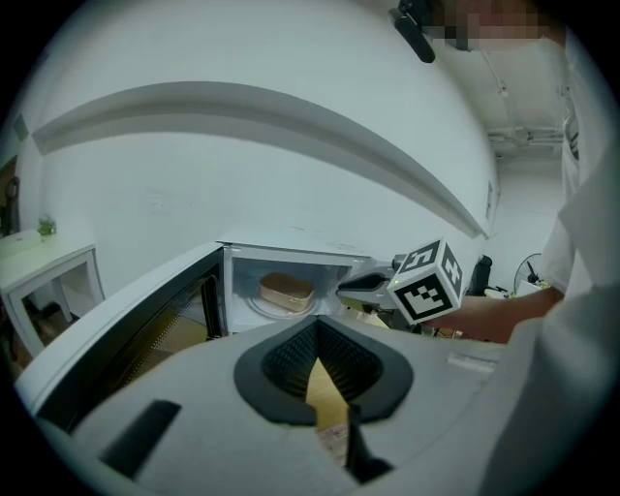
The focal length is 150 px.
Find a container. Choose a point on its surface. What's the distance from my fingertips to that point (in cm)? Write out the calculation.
Where the fingertips would meet: pixel (323, 313), depth ≈ 11.0 cm
Container: pixel (286, 290), depth ≈ 41.6 cm
Forward = object depth - fingertip depth = 41.6 - 11.0 = 30.6 cm
Right of the fingertips ≈ -8.7 cm
Down from the fingertips ≈ 7.6 cm
Distance = sqrt(forward^2 + right^2 + down^2) = sqrt(30.6^2 + (-8.7)^2 + 7.6^2) = 32.7 cm
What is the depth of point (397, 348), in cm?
5.5
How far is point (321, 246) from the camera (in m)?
0.365
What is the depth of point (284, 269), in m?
0.582
